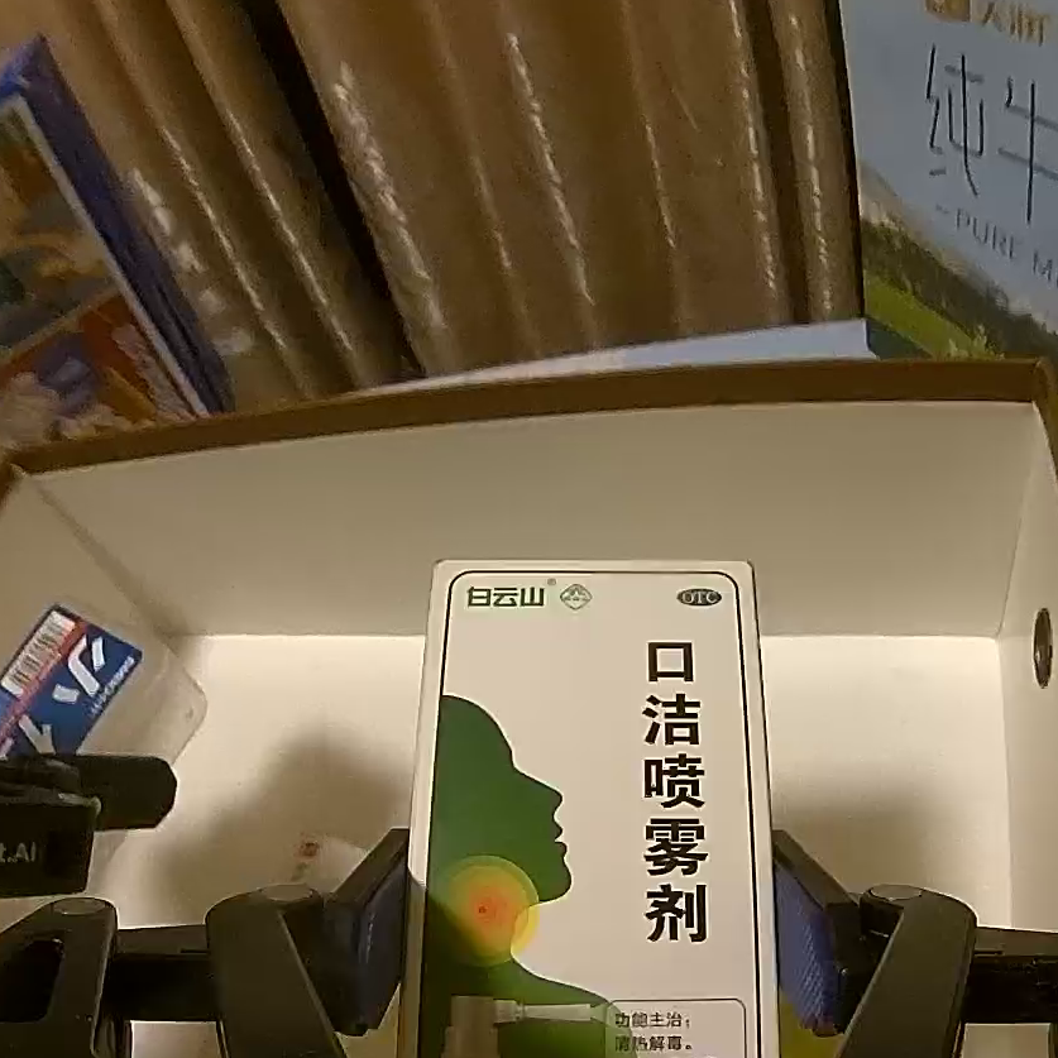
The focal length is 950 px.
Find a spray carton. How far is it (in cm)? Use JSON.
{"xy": [592, 823], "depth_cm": 12.6}
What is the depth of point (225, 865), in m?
0.314
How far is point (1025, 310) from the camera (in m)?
0.286
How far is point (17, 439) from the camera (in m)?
0.376
